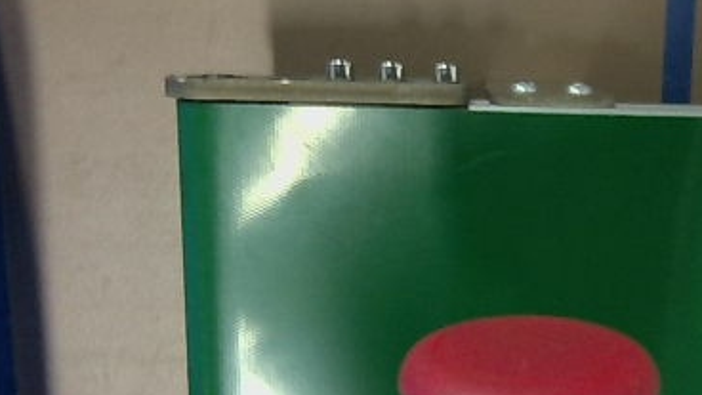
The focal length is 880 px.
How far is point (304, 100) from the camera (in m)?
0.232
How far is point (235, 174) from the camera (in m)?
0.237
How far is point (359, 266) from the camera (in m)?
0.242
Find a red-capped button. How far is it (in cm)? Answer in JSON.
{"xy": [512, 384], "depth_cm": 14.3}
